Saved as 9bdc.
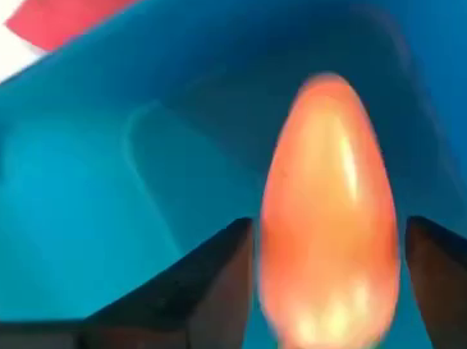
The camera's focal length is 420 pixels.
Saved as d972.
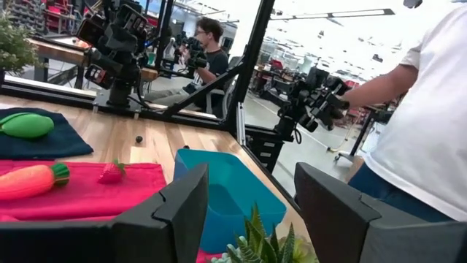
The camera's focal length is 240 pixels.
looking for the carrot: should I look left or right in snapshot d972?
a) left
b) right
a
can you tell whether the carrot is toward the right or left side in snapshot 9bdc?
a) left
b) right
b
